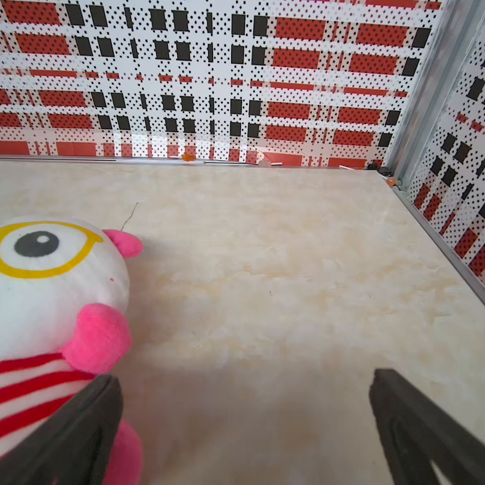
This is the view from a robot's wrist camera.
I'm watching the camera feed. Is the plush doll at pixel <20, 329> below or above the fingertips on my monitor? The plush doll at pixel <20, 329> appears above the fingertips in the image.
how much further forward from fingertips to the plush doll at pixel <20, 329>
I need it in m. Something like 0.039 m.
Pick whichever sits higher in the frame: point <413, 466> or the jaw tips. In the frame, the jaw tips appear higher than point <413, 466>.
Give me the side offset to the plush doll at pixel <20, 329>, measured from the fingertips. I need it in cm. Approximately 11.1 cm to the left.
